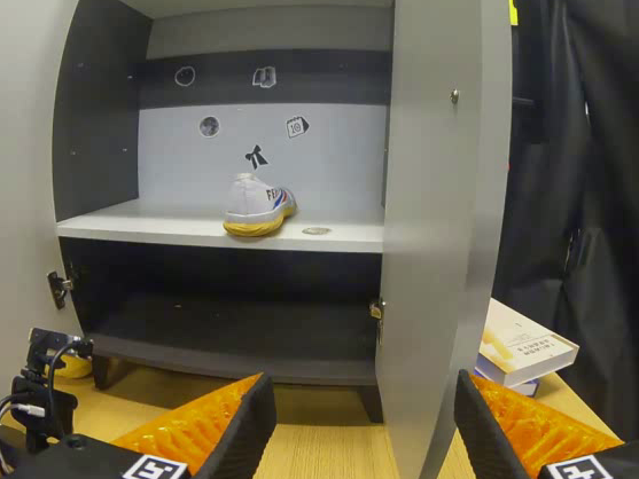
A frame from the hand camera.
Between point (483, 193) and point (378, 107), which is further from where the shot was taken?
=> Point (378, 107)
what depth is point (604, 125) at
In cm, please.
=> ~70.9 cm
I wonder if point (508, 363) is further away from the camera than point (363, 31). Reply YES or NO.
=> NO
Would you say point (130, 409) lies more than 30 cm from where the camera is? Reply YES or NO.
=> YES
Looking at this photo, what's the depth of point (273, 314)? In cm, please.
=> ~59.7 cm
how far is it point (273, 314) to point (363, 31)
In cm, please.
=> ~60.1 cm
